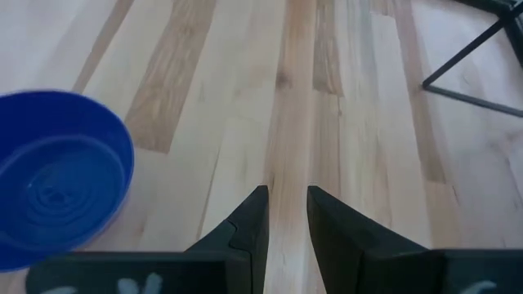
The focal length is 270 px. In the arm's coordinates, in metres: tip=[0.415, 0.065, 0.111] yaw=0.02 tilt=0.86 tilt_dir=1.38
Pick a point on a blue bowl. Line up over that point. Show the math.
Blue bowl: at (68, 153)
Spot straight below the gripper: (239, 237)
Offset right in the picture ~ -0.142 m
Offset up in the picture ~ 0.058 m
Picture right, in the arm's axes = (cos(yaw), sin(yaw)) = (cos(0.02), sin(0.02)) = (1.000, 0.020)
Picture up, in the arm's axes = (-sin(yaw), cos(yaw)) = (-0.020, 1.000)
Move = offset right * picture right + offset up * picture up = -0.142 * (1.000, 0.020) + 0.058 * (-0.020, 1.000) = (-0.143, 0.055) m
New position = tip + move = (0.415, 0.065) + (-0.143, 0.055) = (0.272, 0.120) m
Length of the move = sqrt((-0.143)**2 + 0.055**2) = 0.153 m
Already lined up (within 0.02 m)? 0.153 >= 0.02, so no
